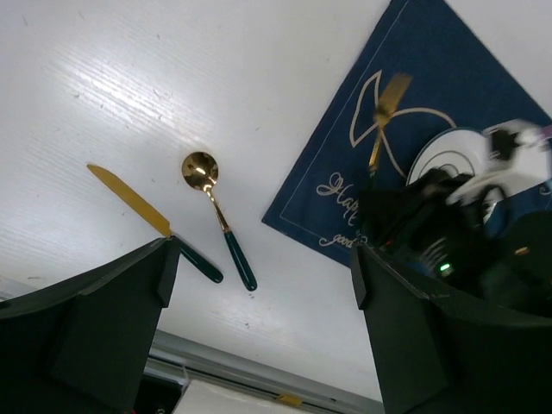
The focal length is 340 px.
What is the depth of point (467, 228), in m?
0.277
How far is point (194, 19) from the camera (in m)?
0.355
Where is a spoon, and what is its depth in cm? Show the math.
Location: (200, 168)
Endpoints: (191, 153), (256, 283)
Apparent size = √((256 - 191)² + (283 - 153)²) = 145 px
Actual size ≈ 18.0 cm
Distance from the camera = focal length × actual size / apparent size = 340 × 18.0 / 145 = 42.2 cm
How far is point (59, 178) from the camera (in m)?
0.346
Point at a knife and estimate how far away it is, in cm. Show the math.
Location: (127, 194)
Endpoints: (94, 164), (221, 280)
Apparent size = √((221 - 94)² + (280 - 164)²) = 172 px
Actual size ≈ 19.2 cm
Distance from the camera = focal length × actual size / apparent size = 340 × 19.2 / 172 = 38.0 cm
